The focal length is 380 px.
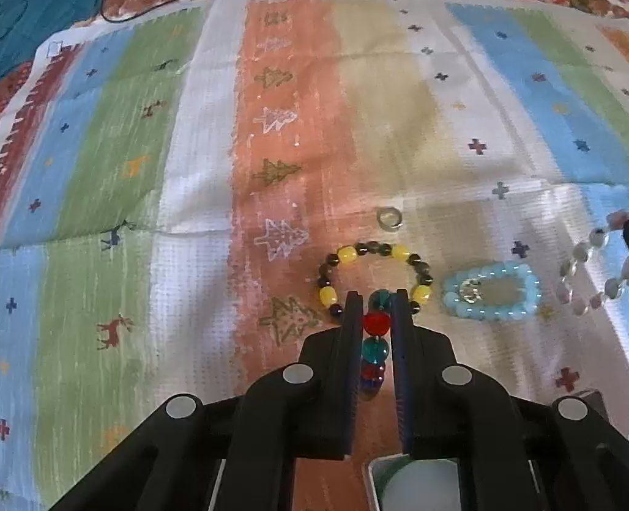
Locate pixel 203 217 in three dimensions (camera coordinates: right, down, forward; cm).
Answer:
(-9.0, -2.8, 29.2)

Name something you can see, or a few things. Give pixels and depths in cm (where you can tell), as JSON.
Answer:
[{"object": "striped cloth", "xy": [136, 150], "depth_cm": 33.0}, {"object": "clear bead bracelet", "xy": [596, 266]}]

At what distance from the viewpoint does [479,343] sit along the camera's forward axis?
9.40 inches

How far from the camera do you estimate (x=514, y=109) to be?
0.34m

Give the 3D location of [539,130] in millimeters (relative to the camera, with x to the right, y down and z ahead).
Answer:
(232, -127, 324)

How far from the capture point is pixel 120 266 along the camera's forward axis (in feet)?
0.89

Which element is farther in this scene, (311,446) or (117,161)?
(117,161)

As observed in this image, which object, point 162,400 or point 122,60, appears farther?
point 122,60

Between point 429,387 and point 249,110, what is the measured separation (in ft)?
1.09

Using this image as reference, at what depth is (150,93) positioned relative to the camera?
36.9cm

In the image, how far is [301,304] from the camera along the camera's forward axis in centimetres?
26.1

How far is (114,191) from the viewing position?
30.7 cm

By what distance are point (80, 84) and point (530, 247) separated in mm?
559

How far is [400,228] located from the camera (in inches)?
11.12

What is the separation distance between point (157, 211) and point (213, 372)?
14.1 centimetres

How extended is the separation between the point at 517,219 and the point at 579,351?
0.398ft

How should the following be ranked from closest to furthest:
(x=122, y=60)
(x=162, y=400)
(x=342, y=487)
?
(x=342, y=487) < (x=162, y=400) < (x=122, y=60)

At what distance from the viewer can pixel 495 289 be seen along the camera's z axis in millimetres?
254
